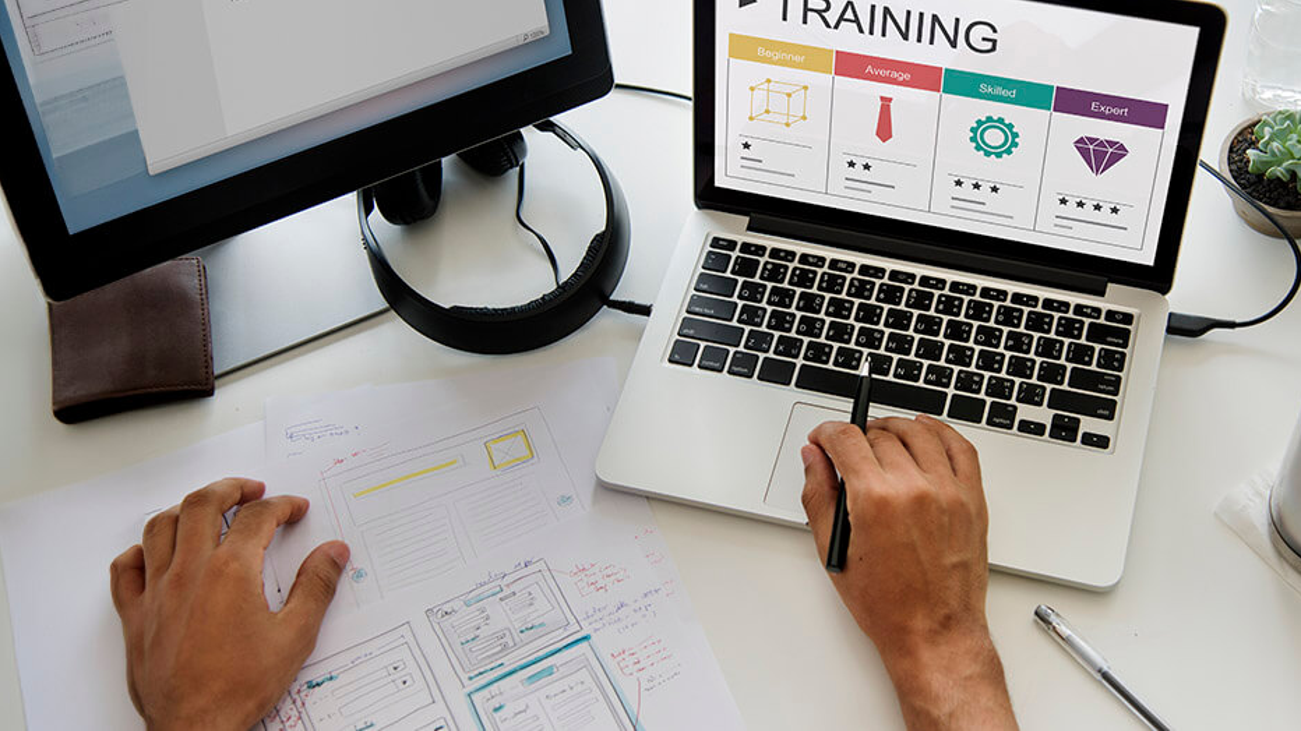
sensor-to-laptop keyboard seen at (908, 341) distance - 111.5 cm
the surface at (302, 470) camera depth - 109.4 cm
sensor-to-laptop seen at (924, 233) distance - 114.1 cm
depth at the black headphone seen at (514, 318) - 112.9 cm
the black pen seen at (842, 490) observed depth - 103.4 cm
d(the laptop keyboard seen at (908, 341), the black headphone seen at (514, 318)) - 23.7 cm
